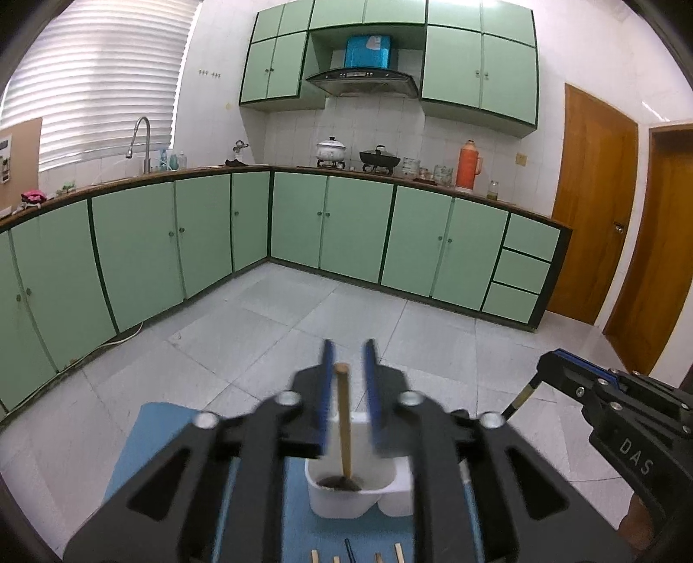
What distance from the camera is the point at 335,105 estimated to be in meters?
1.974

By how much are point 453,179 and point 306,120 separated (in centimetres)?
146.8

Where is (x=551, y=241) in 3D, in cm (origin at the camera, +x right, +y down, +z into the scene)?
(125.5, -26.9, 128.4)

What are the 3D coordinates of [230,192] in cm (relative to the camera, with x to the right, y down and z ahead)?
(-75.1, -58.9, 150.9)

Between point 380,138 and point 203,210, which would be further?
point 380,138

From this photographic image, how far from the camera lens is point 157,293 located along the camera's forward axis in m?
1.157

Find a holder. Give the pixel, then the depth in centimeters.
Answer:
(358, 499), 15.8 centimeters

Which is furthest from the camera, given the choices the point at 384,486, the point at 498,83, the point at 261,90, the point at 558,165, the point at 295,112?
the point at 295,112

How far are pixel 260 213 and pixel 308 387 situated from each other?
1.981 metres

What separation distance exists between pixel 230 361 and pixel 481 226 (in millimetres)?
1548

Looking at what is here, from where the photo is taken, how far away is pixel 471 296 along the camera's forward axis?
1.625 meters

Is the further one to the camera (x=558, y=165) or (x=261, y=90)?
(x=261, y=90)

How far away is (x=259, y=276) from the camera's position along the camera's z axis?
1.888 m

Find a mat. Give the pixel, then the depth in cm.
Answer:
[150,433], 24.6 cm

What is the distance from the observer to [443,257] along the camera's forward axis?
5.292 ft

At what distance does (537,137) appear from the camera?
1455 mm

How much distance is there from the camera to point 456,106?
1309 millimetres

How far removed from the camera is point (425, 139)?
1.837m

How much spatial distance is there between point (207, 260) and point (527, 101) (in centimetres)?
226.4
